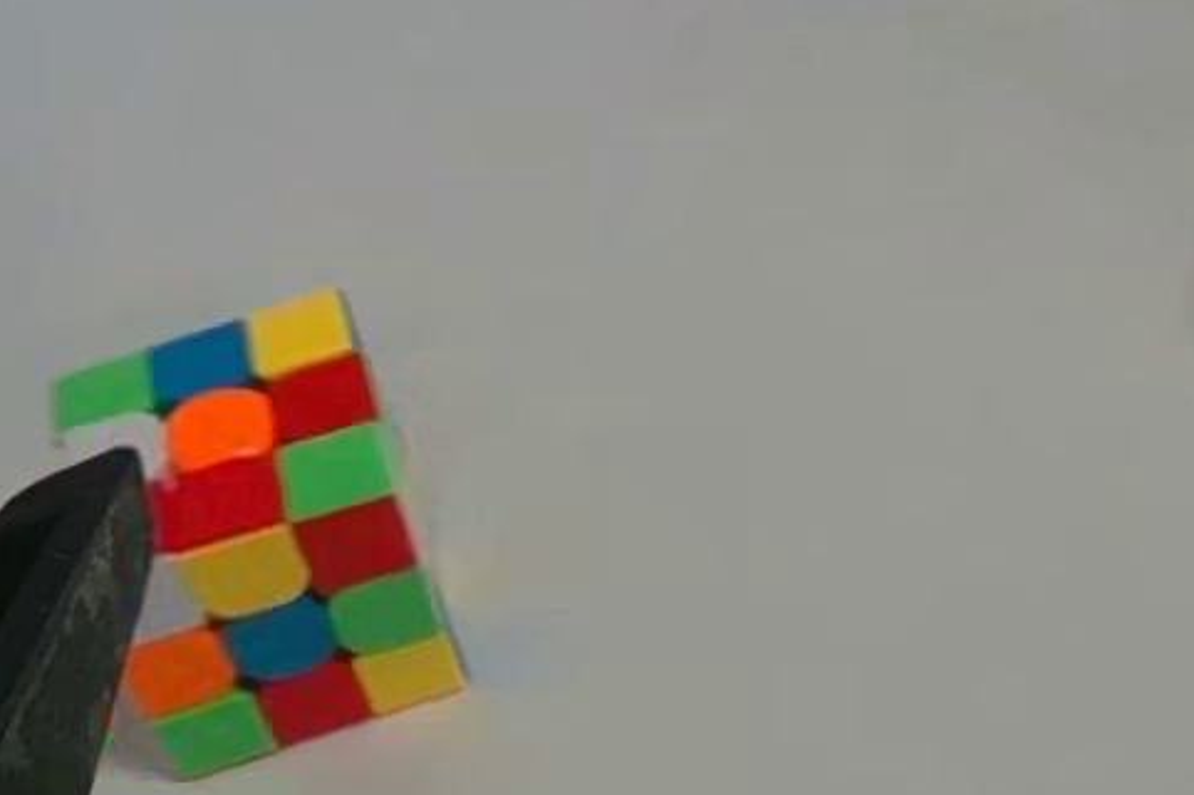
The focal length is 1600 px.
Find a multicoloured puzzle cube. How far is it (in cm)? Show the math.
Pixel: (298, 645)
Opposite edges: (178, 337), (310, 736)
Span in the image = √((310 − 178)² + (736 − 337)²) = 420 px
True span ≈ 7.5 cm
Depth = focal length × true span / span in the image = 1600 × 7.5 / 420 = 28.6 cm
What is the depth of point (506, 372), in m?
0.358
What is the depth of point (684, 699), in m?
0.288
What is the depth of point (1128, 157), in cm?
37.5
